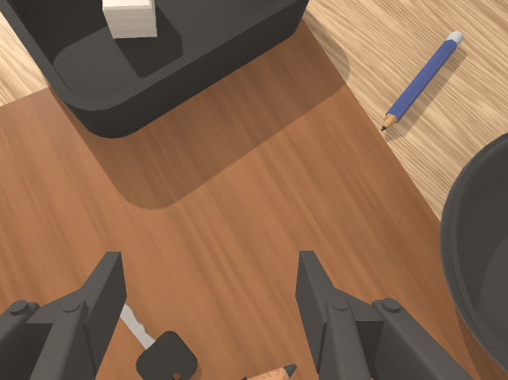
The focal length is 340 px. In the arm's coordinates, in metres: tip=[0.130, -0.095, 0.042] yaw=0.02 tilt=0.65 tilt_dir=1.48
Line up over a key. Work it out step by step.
Key: at (160, 352)
Going straight down, the gripper lands at: (207, 271)
Gap right in the image ≈ -0.023 m
Gap up in the image ≈ -0.038 m
Image right, in the arm's axes = (cos(yaw), sin(yaw)) = (cos(0.02), sin(0.02)) = (1.000, 0.020)
Image up, in the arm's axes = (-sin(yaw), cos(yaw)) = (-0.020, 1.000)
Move = gap right × image right + gap up × image up = -0.023 × (1.000, 0.020) + (-0.038) × (-0.020, 1.000) = (-0.022, -0.038) m
Target = tip + move = (0.130, -0.095) + (-0.022, -0.038) = (0.108, -0.133) m
Length of the move = √((-0.022)² + (-0.038)²) = 0.044 m
Lined up before moving (within 0.02 m)? 0.044 ≥ 0.02, so no
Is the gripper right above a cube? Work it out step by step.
Cube: at (128, 3)
Going straight down, the gripper lands at: (207, 271)
Gap right in the image ≈ -0.045 m
Gap up in the image ≈ 0.141 m
Image right, in the arm's axes = (cos(yaw), sin(yaw)) = (cos(0.02), sin(0.02)) = (1.000, 0.020)
Image up, in the arm's axes = (-sin(yaw), cos(yaw)) = (-0.020, 1.000)
Move = gap right × image right + gap up × image up = -0.045 × (1.000, 0.020) + 0.141 × (-0.020, 1.000) = (-0.048, 0.140) m
Target = tip + move = (0.130, -0.095) + (-0.048, 0.140) = (0.082, 0.045) m
Length of the move = √((-0.048)² + 0.140²) = 0.148 m
Lined up (within 0.02 m)? 0.148 ≥ 0.02, so no
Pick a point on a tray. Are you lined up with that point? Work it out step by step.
Tray: at (181, 28)
Going straight down, the gripper lands at: (207, 271)
Gap right in the image ≈ -0.018 m
Gap up in the image ≈ 0.147 m
Image right, in the arm's axes = (cos(yaw), sin(yaw)) = (cos(0.02), sin(0.02)) = (1.000, 0.020)
Image up, in the arm's axes = (-sin(yaw), cos(yaw)) = (-0.020, 1.000)
Move = gap right × image right + gap up × image up = -0.018 × (1.000, 0.020) + 0.147 × (-0.020, 1.000) = (-0.021, 0.147) m
Target = tip + move = (0.130, -0.095) + (-0.021, 0.147) = (0.109, 0.052) m
Length of the move = √((-0.021)² + 0.147²) = 0.148 m
Lined up (within 0.02 m)? 0.148 ≥ 0.02, so no
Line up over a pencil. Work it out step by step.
Pencil: at (422, 80)
Going straight down, the gripper lands at: (207, 271)
Gap right in the image ≈ 0.133 m
Gap up in the image ≈ 0.115 m
Image right, in the arm's axes = (cos(yaw), sin(yaw)) = (cos(0.02), sin(0.02)) = (1.000, 0.020)
Image up, in the arm's axes = (-sin(yaw), cos(yaw)) = (-0.020, 1.000)
Move = gap right × image right + gap up × image up = 0.133 × (1.000, 0.020) + 0.115 × (-0.020, 1.000) = (0.131, 0.118) m
Target = tip + move = (0.130, -0.095) + (0.131, 0.118) = (0.261, 0.023) m
Length of the move = √(0.131² + 0.118²) = 0.176 m
Lined up before moving (within 0.02 m)? 0.176 ≥ 0.02, so no
